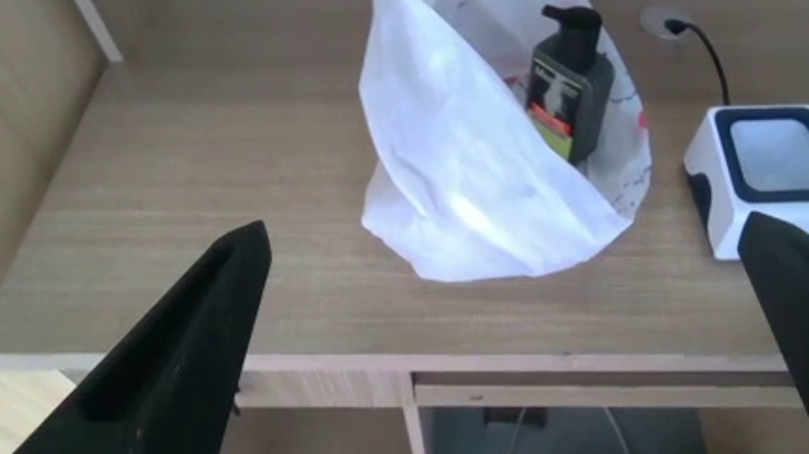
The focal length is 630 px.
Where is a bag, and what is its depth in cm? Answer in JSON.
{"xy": [464, 160], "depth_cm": 41.5}
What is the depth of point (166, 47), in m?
0.615
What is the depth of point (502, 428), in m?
1.083
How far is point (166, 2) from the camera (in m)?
0.657
